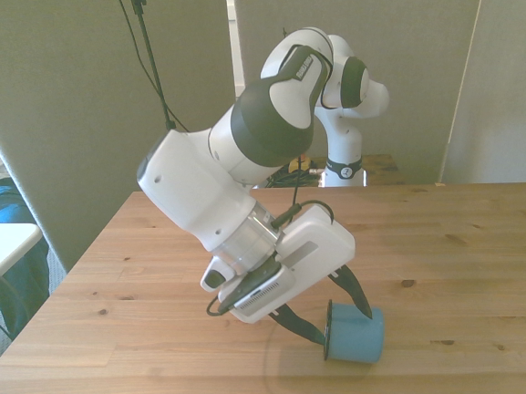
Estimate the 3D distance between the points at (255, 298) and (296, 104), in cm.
25.3
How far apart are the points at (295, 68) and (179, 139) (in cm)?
18.5
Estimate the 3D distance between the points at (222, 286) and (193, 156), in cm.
17.3
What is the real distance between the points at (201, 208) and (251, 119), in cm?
11.0
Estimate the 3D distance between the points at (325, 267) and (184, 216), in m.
0.177
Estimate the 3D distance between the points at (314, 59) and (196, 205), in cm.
30.9
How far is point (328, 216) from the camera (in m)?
0.423
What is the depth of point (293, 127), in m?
0.396
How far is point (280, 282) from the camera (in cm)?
46.2
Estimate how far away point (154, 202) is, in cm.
40.5
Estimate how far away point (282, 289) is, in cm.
46.7
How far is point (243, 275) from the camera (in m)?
0.459
